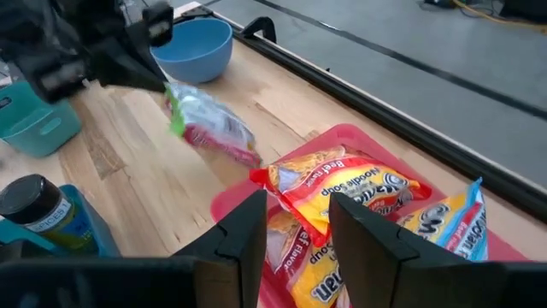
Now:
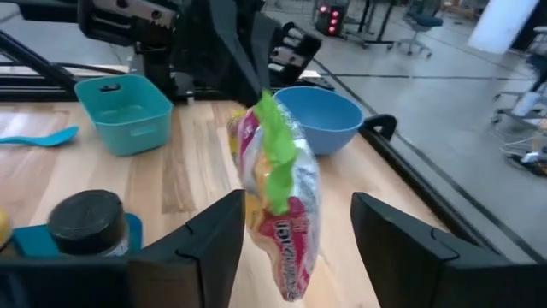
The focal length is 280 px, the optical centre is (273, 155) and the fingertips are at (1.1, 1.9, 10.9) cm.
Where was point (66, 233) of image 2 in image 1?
[11, 210]
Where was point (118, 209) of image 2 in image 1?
[43, 182]
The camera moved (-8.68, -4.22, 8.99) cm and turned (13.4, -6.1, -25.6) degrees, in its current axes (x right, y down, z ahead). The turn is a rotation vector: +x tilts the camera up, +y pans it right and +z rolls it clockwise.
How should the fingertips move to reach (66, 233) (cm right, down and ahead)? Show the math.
Match in image 1: (11, 210)
Lens distortion: small
With the camera's turn undone = (11, 210) rotated by (-13.4, 6.1, 25.6) degrees = (44, 163)
Disparity in y = 163 - 233 = -70 px
Pixels from centre = 163 - 155 = 8 px
Depth = (focal length · move down - pixels from centre · move ahead) / disparity = (280 · (-4.22) - 8 · 8.99) / (-70) = (-1181.6 - 71.92) / (-70) = -1253.52 / (-70) = 17.9 cm
Right of the camera ≈ -13.5 cm
Down from the camera ≈ 5.1 cm
From the fingertips = (right, down, depth) - fingertips = (-13.5, 5.1, 17.9) - (1.1, 1.9, 10.9) = (-14.6, 3.2, 7.0) cm
Between the fingers? no
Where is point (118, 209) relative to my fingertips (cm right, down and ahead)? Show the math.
Match in image 1: (43, 182)
Lens distortion: small
With the camera's turn undone = (43, 182) rotated by (-13.4, 6.1, 25.6) degrees = (83, 152)
Disparity in y = 152 - 209 = -57 px
Pixels from centre = 152 - 155 = -3 px
Depth = (focal length · move down - pixels from centre · move ahead) / disparity = (280 · (-4.22) - (-3) · 8.99) / (-57) = (-1181.6 - (-26.97)) / (-57) = -1154.63 / (-57) = 20.3 cm
Right of the camera = (x - centre x) · depth / focal length = (118 - 273) · 20.3 / 280 = -11.2 cm
Down from the camera = (y - centre y) · depth / focal length = (209 - 155) · 20.3 / 280 = 3.9 cm
From the fingertips = (right, down, depth) - fingertips = (-11.2, 3.9, 20.3) - (1.1, 1.9, 10.9) = (-12.3, 2.0, 9.4) cm
Between the fingers? no
